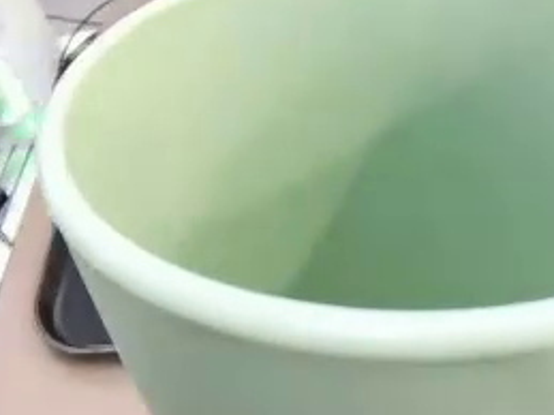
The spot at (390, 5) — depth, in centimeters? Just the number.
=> 11.4
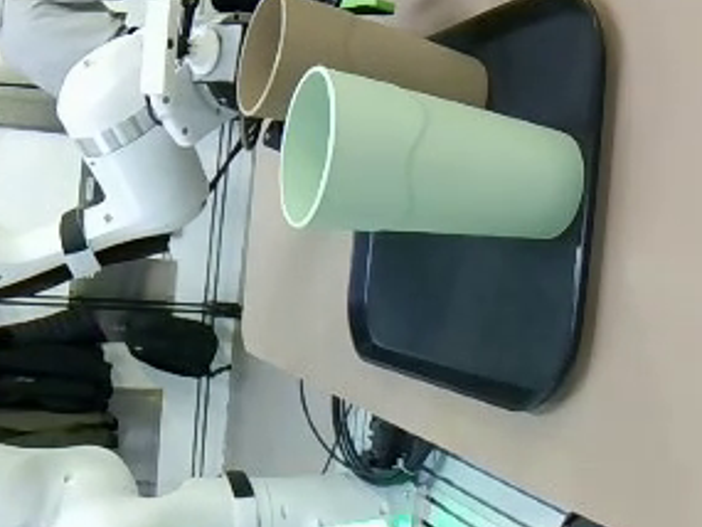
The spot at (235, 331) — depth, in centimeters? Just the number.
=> 447.5
